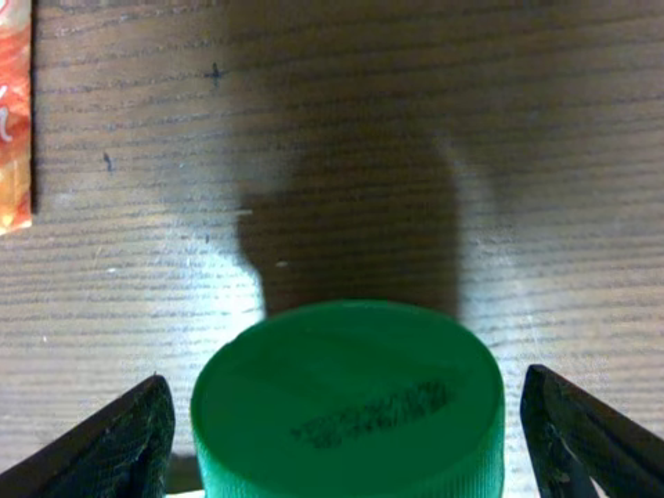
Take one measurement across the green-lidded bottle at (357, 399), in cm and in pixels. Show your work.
Actual size ≈ 5.7 cm
Opposite edges: (192, 399), (502, 399)
Size in the image = 502 - 192 = 310 px
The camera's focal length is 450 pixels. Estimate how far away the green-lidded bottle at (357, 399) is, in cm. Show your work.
Distance from the camera = focal length · actual size / size in the image = 450 · 5.7 / 310 = 8.3 cm
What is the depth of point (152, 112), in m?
0.114
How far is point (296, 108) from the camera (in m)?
0.112
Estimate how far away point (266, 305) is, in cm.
13.2
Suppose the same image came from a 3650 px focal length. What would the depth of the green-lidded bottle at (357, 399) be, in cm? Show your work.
Distance from the camera = focal length · actual size / size in the image = 3650 · 5.7 / 310 = 67.1 cm
